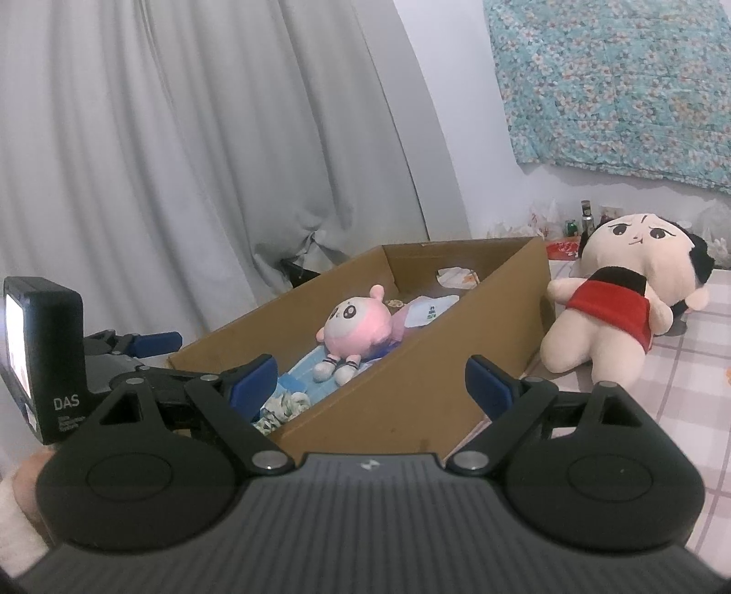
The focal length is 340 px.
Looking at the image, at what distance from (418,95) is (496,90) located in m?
0.548

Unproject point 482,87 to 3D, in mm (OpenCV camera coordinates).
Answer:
(573, -967, 1423)

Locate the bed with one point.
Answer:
(685, 402)

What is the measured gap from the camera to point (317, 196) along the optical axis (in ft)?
5.019

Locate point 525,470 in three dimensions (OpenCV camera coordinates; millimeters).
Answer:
(29, 36, 50)

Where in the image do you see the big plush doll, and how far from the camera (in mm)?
(612, 302), 154 mm

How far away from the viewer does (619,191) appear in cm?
124.6

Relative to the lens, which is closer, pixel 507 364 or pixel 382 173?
pixel 507 364

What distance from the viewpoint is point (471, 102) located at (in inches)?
54.61

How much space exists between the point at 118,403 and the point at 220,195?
1.356 m

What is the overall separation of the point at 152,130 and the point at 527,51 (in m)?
1.728

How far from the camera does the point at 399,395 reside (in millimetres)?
183

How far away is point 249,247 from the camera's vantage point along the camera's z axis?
4.782 ft

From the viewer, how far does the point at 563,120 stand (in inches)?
51.10

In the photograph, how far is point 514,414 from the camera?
0.224 feet

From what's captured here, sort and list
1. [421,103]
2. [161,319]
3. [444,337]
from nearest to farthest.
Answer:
[444,337], [161,319], [421,103]

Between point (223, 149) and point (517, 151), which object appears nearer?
point (223, 149)

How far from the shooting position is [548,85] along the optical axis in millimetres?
1265

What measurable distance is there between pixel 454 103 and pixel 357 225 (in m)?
0.727
